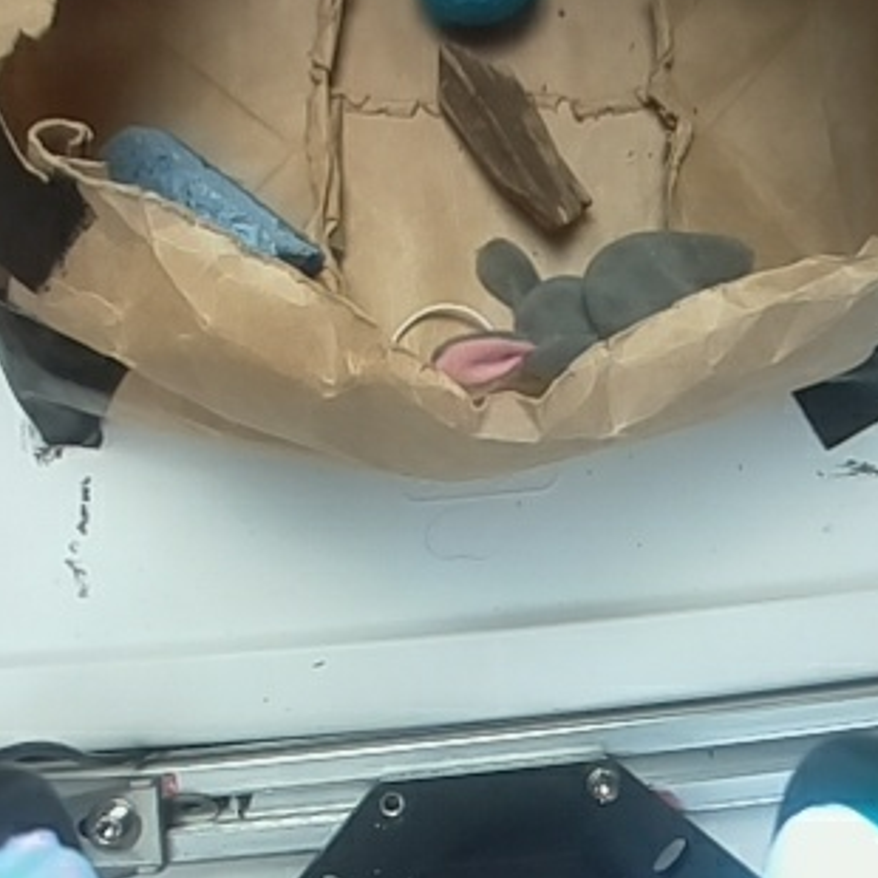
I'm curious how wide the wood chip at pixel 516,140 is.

2.5 centimeters

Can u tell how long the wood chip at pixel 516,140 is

7.1 centimeters

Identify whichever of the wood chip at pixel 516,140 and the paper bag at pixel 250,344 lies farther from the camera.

the wood chip

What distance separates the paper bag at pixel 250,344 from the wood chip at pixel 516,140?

15.4 centimeters

